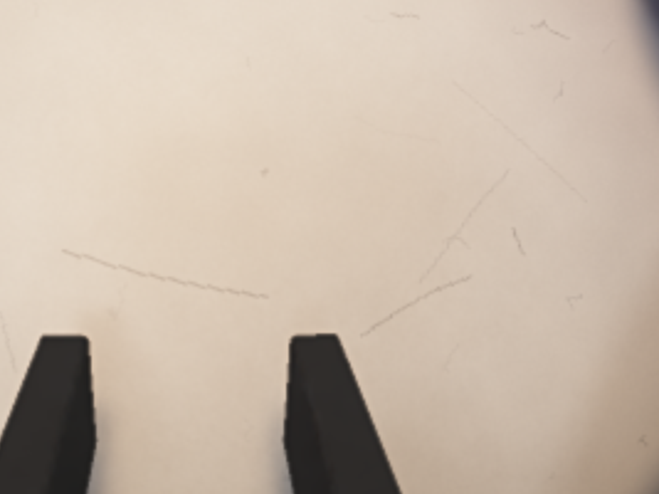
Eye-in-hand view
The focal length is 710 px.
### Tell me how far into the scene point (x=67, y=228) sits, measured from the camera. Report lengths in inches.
4.6 inches

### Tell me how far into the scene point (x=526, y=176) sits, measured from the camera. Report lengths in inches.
5.6 inches

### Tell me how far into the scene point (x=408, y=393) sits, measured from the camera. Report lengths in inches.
4.9 inches

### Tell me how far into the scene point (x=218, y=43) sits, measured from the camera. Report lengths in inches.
5.3 inches

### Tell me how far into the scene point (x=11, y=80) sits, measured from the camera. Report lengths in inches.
4.8 inches

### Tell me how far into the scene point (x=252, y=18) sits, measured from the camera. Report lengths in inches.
5.4 inches

